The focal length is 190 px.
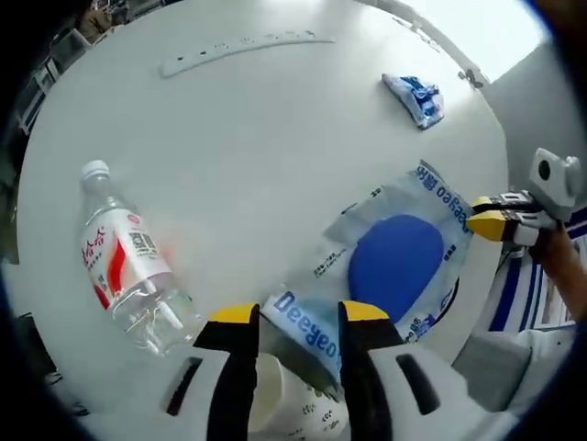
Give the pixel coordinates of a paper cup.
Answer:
(285,404)

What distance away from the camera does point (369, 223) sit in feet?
0.49

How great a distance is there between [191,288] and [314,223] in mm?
109

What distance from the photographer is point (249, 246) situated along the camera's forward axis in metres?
0.14

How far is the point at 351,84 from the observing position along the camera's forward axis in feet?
0.69

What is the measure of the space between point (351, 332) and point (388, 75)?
1.118ft

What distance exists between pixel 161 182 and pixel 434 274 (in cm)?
25.3

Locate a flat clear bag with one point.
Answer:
(394, 256)

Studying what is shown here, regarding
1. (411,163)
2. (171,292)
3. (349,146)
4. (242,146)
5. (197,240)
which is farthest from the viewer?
(411,163)

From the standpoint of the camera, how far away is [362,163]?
7.10 inches

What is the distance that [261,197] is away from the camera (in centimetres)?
14.8

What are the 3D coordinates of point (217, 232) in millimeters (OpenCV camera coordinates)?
(-60, 10, 134)

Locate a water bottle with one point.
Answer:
(129, 265)

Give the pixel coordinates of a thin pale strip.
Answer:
[248, 46]

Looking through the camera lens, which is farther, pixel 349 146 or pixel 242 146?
pixel 349 146

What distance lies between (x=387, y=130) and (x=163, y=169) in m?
0.25

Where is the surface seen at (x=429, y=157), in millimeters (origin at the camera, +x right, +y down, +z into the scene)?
(185, -87, 219)

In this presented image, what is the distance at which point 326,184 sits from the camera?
0.540 ft

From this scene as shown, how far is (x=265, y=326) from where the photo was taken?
5.03 inches

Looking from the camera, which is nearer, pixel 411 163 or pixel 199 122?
pixel 199 122

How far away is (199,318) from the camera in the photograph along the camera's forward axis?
0.383 ft
